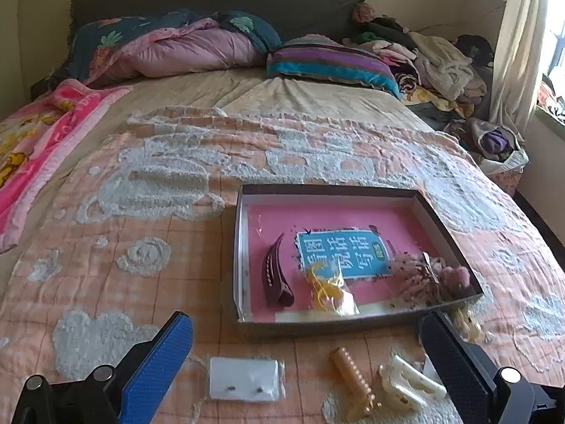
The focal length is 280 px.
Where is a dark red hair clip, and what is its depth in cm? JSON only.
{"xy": [276, 278], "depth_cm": 30.3}
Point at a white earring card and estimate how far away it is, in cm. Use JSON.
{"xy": [243, 379], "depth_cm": 23.1}
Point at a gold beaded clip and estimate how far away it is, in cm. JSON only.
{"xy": [354, 383], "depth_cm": 24.1}
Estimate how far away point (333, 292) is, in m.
0.313
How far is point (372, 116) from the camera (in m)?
0.837
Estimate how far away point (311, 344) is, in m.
0.278
